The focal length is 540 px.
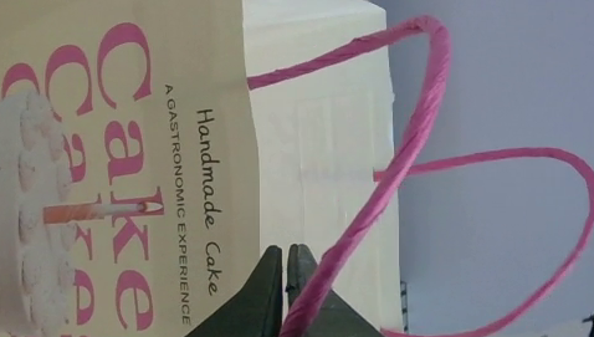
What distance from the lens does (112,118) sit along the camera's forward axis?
194 mm

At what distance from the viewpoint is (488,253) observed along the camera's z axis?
789mm

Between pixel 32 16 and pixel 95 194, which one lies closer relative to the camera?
pixel 95 194

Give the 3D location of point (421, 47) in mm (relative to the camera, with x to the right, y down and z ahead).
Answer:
(188, -181, 820)

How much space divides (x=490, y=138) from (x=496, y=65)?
0.103m

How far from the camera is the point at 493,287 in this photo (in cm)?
79.0

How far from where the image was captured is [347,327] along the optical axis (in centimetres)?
8.8

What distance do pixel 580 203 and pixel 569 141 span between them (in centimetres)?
8.3

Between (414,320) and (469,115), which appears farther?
(414,320)

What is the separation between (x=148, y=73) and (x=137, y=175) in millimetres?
35

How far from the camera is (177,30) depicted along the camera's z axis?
0.174 meters

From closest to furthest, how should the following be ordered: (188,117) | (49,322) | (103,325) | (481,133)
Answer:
(188,117)
(103,325)
(49,322)
(481,133)

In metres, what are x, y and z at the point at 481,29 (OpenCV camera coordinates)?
(0.260, -0.196, 0.767)

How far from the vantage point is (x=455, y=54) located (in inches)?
31.22

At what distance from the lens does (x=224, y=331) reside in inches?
3.36

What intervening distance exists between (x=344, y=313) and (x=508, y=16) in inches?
29.34

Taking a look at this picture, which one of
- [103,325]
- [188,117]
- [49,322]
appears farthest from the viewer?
[49,322]

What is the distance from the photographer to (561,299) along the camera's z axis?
73.3cm

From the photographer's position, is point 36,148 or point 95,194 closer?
point 95,194

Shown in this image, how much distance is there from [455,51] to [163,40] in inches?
26.97

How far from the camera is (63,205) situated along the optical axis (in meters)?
0.211

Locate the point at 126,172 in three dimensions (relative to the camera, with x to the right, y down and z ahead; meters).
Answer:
(-0.061, 0.001, 0.189)

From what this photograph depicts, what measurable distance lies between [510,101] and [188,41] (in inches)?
26.38
